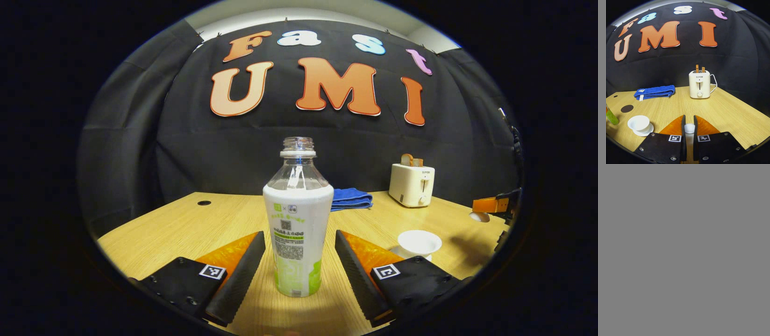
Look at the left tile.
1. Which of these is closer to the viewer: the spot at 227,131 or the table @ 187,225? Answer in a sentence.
The table @ 187,225 is closer.
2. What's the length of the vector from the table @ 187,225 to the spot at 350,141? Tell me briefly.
65.5 cm or so.
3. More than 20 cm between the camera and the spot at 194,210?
yes
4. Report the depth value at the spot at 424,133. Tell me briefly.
Roughly 48.9 cm.
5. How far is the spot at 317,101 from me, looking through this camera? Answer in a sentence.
The depth is 54.0 cm.
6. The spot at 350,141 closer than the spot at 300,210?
no
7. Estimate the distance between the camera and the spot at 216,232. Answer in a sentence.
The spot at 216,232 sits about 28.5 cm away.
